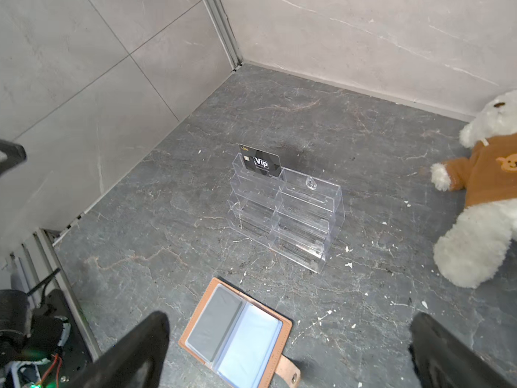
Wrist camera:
To centre the sleeve at (456,166) in the frame, would a right or left pan of the camera help?
Options: left | right
Answer: right
Starting at the grey credit card at (216,319) and applying the offset to the sleeve at (456,166) twice, on which side of the sleeve at (456,166) do you land, left or right?
Options: right | left
Answer: right
Which of the sleeve at (456,166) or the grey credit card at (216,319) leaves more empty space between itself and the top of the image?
Options: the sleeve | the grey credit card
Answer: the grey credit card
From the camera's view, which way, left or right, would the grey credit card at (216,319) need to slide to meet the gripper?
Options: right | left
Answer: right
